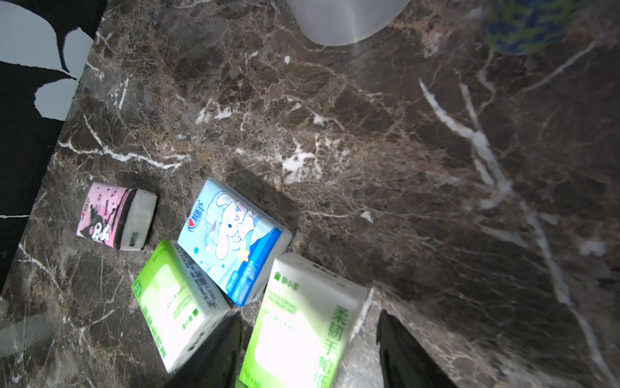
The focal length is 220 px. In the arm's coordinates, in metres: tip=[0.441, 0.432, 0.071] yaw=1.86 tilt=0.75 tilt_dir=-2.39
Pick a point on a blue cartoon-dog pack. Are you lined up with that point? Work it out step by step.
Blue cartoon-dog pack: pixel (231, 235)
Spot straight below the gripper: (325, 309)
Gap right in the picture ≈ -0.065 m
Gap up in the picture ≈ 0.037 m
Picture right, in the arm's axes = (cos(yaw), sin(yaw)) = (cos(1.86), sin(1.86)) = (-0.285, 0.958)
Picture up, in the arm's axes = (-sin(yaw), cos(yaw)) = (-0.958, -0.285)
Move = gap right * picture right + gap up * picture up = -0.065 * (-0.285, 0.958) + 0.037 * (-0.958, -0.285) = (-0.017, -0.073) m
Goal = tip + move = (0.441, 0.432) + (-0.017, -0.073) = (0.424, 0.359) m
Distance to move = sqrt((-0.017)^2 + (-0.073)^2) = 0.075 m
Lined up (within 0.02 m)? 0.075 >= 0.02, so no
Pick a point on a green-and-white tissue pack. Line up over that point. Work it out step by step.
Green-and-white tissue pack: pixel (299, 335)
Spot straight below the gripper: (325, 309)
Gap right in the picture ≈ -0.014 m
Gap up in the picture ≈ -0.013 m
Picture right, in the arm's axes = (cos(yaw), sin(yaw)) = (cos(1.86), sin(1.86)) = (-0.285, 0.958)
Picture up, in the arm's axes = (-sin(yaw), cos(yaw)) = (-0.958, -0.285)
Move = gap right * picture right + gap up * picture up = -0.014 * (-0.285, 0.958) + (-0.013) * (-0.958, -0.285) = (0.016, -0.010) m
Goal = tip + move = (0.441, 0.432) + (0.016, -0.010) = (0.457, 0.422) m
Distance to move = sqrt(0.016^2 + (-0.010)^2) = 0.019 m
Lined up before moving (within 0.02 m)? 0.019 < 0.02, so yes
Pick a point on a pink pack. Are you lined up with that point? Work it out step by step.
Pink pack: pixel (113, 217)
Spot straight below the gripper: (325, 309)
Gap right in the picture ≈ -0.200 m
Gap up in the picture ≈ 0.054 m
Picture right, in the arm's axes = (cos(yaw), sin(yaw)) = (cos(1.86), sin(1.86)) = (-0.285, 0.958)
Picture up, in the arm's axes = (-sin(yaw), cos(yaw)) = (-0.958, -0.285)
Move = gap right * picture right + gap up * picture up = -0.200 * (-0.285, 0.958) + 0.054 * (-0.958, -0.285) = (0.005, -0.207) m
Goal = tip + move = (0.441, 0.432) + (0.005, -0.207) = (0.446, 0.225) m
Distance to move = sqrt(0.005^2 + (-0.207)^2) = 0.207 m
Lined up (within 0.02 m)? 0.207 >= 0.02, so no
